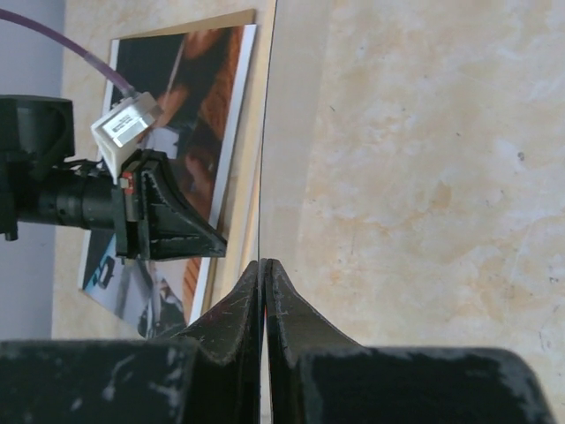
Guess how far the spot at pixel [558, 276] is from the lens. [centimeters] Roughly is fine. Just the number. 24
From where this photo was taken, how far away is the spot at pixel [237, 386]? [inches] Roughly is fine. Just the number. 2
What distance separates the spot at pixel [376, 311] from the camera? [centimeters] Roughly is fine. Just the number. 31
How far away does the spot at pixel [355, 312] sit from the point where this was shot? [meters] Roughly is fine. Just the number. 0.33
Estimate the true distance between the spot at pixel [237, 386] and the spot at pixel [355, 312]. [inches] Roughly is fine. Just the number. 12
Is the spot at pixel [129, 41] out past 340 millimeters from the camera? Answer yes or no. Yes
